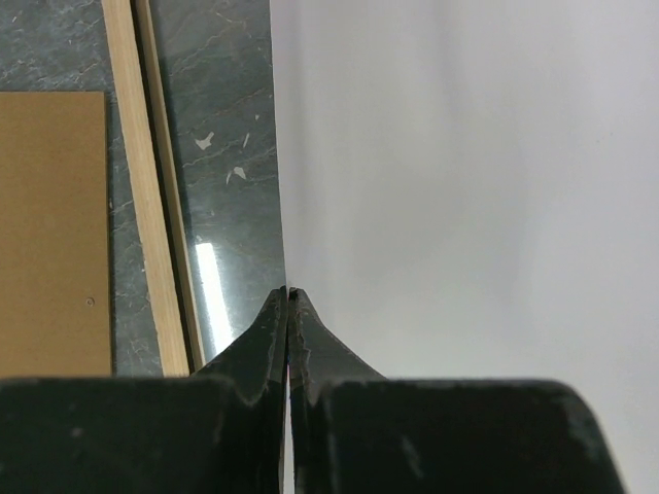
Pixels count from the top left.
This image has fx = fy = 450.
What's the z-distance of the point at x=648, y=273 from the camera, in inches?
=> 9.3
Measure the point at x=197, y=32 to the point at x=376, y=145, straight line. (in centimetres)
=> 11.2
